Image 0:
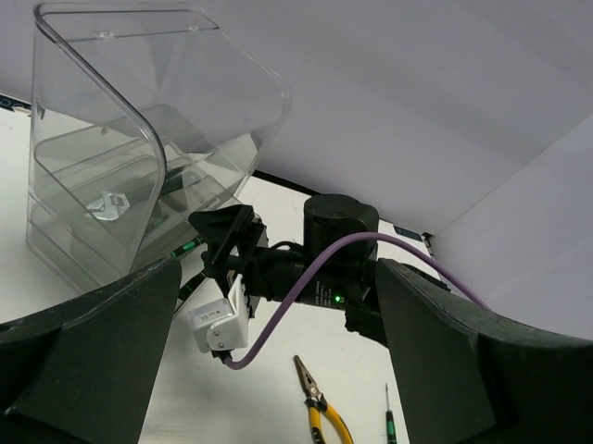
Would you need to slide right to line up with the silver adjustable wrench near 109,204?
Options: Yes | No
No
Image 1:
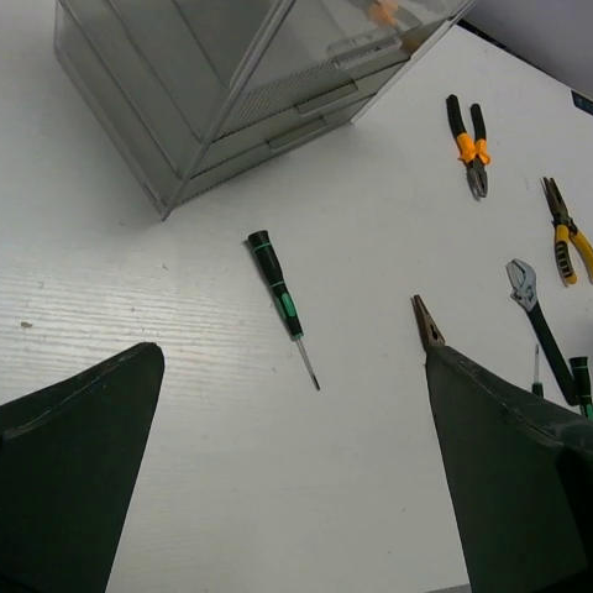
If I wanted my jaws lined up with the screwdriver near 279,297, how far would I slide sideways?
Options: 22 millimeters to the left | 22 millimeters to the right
22 millimeters to the left
